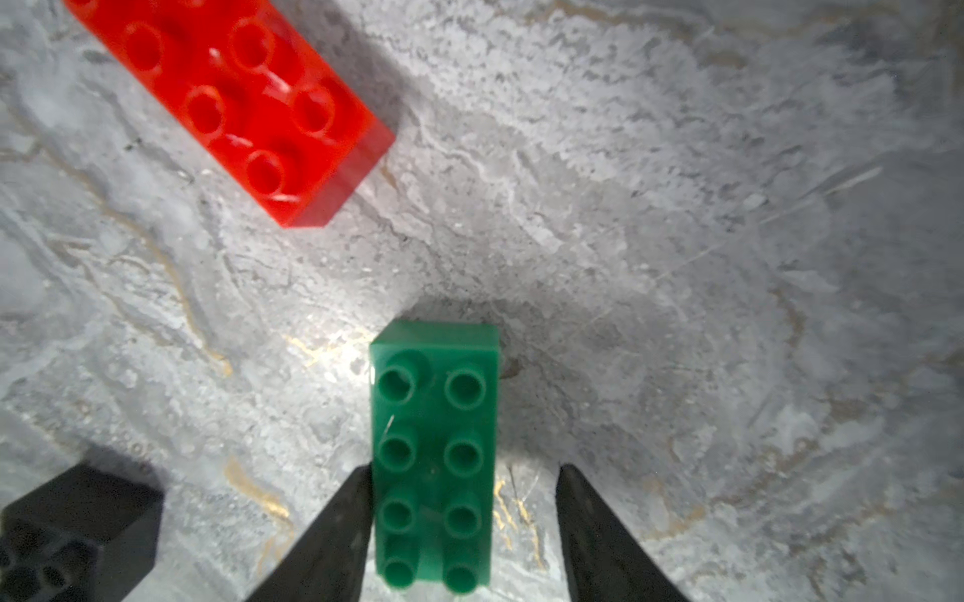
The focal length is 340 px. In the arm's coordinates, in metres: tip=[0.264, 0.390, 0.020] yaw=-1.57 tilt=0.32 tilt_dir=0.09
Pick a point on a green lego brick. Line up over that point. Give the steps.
Green lego brick: pixel (434, 454)
Going straight down, the gripper lands at: (469, 486)
Offset right in the image ~ -0.008 m
Offset up in the image ~ 0.016 m
Image right, in the arm's axes = (cos(yaw), sin(yaw)) = (cos(-1.57), sin(-1.57)) = (0.001, -1.000)
Image up, in the arm's axes = (-sin(yaw), cos(yaw)) = (1.000, 0.001)
Move = offset right * image right + offset up * image up = -0.008 * (0.001, -1.000) + 0.016 * (1.000, 0.001) = (0.016, 0.008) m
New position = tip + move = (0.264, 0.390) + (0.016, 0.008) = (0.280, 0.398) m
Distance to move = sqrt(0.016**2 + 0.008**2) = 0.018 m
Already lined up (within 0.02 m)? 0.018 < 0.02, so yes
